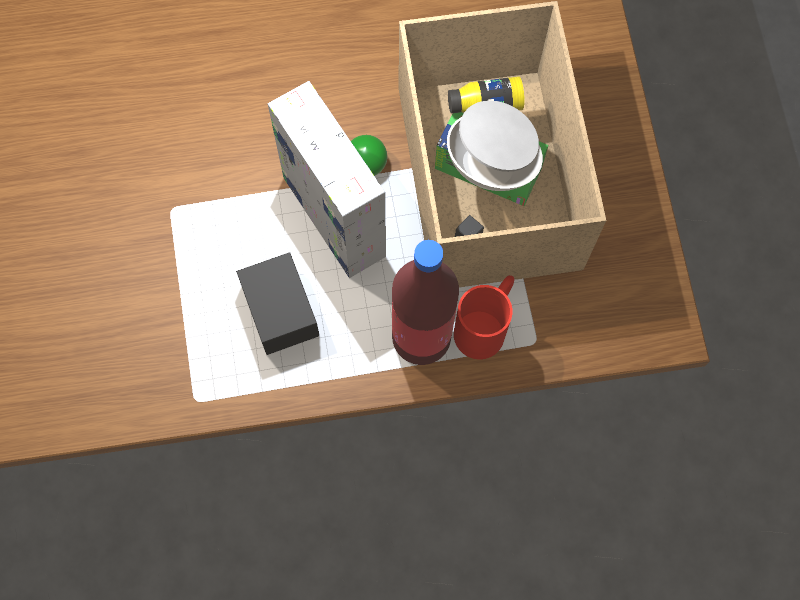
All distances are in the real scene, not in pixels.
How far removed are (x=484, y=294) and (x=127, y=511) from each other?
3.129ft

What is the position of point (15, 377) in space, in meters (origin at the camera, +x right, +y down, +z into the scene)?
(-0.487, 0.098, 1.451)

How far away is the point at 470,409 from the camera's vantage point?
2.116 meters

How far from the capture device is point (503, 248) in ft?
4.520

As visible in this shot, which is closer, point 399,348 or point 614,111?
point 399,348

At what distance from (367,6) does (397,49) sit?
0.267ft

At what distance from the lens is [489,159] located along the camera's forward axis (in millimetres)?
1407

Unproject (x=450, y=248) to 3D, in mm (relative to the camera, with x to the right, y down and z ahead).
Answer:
(60, -61, 1350)

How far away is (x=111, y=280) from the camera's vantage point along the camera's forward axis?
1.493 meters

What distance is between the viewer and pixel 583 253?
143.9cm

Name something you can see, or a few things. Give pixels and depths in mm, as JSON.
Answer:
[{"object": "coaster", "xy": [498, 136], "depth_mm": 1428}, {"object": "mug", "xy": [483, 318], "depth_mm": 1475}]

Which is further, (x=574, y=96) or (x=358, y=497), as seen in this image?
(x=358, y=497)

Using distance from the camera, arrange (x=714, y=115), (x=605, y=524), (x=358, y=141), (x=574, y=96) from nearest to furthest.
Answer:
(x=574, y=96)
(x=358, y=141)
(x=605, y=524)
(x=714, y=115)

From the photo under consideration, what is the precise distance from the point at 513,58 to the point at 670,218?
301mm

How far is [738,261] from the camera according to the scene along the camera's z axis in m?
2.212

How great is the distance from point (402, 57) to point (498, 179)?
197 millimetres

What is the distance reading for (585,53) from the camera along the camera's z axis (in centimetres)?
160.4

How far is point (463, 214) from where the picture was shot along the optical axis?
152.2 cm
